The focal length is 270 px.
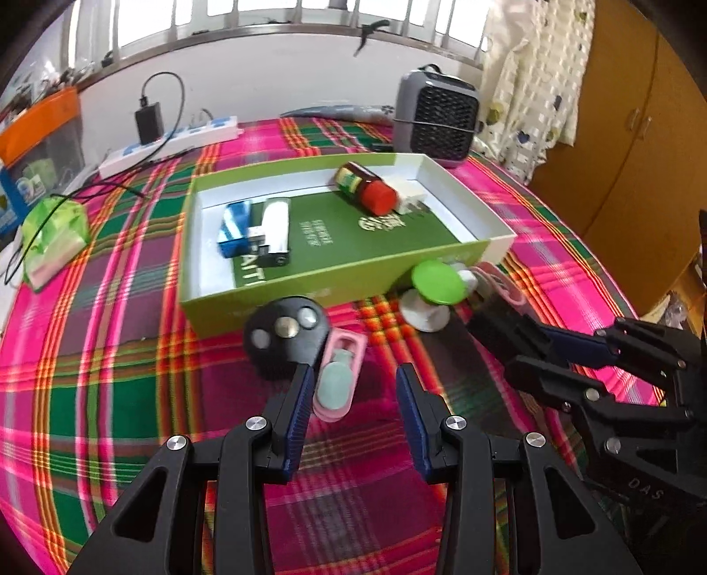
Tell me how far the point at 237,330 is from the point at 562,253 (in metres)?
0.344

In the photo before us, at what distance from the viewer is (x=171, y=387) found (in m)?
0.121

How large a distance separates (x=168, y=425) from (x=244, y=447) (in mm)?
83

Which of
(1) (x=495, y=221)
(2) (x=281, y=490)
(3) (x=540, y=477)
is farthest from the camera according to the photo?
(1) (x=495, y=221)

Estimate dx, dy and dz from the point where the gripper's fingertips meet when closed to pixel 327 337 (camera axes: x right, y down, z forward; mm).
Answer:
(-12, -17, 4)

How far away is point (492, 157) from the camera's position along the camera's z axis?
21.97 inches

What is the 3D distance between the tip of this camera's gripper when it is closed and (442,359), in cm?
5.9

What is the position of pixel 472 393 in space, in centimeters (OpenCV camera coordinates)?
(7.0, 5.4, 14.1)

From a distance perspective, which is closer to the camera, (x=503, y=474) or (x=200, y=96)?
(x=503, y=474)

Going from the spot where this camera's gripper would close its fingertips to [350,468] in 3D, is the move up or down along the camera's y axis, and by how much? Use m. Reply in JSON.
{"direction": "down", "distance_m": 0.044}

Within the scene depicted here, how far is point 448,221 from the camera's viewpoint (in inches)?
9.56

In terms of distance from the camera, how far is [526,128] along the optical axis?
0.647 meters

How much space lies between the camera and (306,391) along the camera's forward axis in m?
0.100

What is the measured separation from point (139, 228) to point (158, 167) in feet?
0.555

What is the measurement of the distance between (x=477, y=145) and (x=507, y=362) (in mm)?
582

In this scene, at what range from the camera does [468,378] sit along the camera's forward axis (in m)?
0.147

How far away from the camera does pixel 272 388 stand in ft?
0.432

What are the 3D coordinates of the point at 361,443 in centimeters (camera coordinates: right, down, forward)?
(0.4, 6.9, 12.0)

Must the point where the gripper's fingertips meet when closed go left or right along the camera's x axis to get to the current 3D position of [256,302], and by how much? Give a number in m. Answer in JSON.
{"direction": "left", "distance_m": 0.049}

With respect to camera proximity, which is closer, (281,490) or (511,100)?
(281,490)

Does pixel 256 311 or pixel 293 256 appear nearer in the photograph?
pixel 256 311

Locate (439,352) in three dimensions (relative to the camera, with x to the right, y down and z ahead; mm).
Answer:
(52, 31, 156)

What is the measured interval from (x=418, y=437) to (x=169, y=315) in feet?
0.526

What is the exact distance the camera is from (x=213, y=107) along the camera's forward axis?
434 millimetres

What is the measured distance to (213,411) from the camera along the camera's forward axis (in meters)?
0.118

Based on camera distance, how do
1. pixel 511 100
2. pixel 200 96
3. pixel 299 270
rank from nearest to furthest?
pixel 299 270 < pixel 200 96 < pixel 511 100

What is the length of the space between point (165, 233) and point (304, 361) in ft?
0.592
